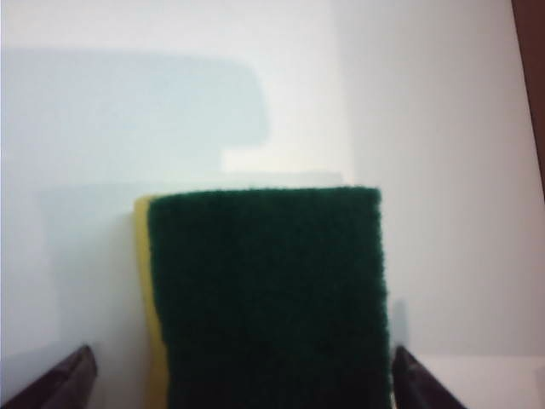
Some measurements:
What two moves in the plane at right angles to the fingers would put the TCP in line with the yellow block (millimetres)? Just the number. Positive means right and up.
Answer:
-28, -23
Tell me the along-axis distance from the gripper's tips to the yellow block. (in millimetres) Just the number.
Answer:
9
